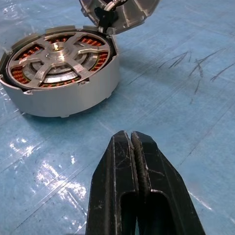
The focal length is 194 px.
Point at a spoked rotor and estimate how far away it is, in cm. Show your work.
Location: (57, 58)
Edges: (6, 69), (110, 50)
Span in the image = sqrt((110 - 6)^2 + (69 - 50)^2) = 106 px
Real span: about 8.1 cm
Depth = focal length * real span / span in the image = 194 * 8.1 / 106 = 14.8 cm
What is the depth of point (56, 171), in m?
0.120
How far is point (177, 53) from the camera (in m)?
0.193
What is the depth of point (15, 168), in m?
0.125
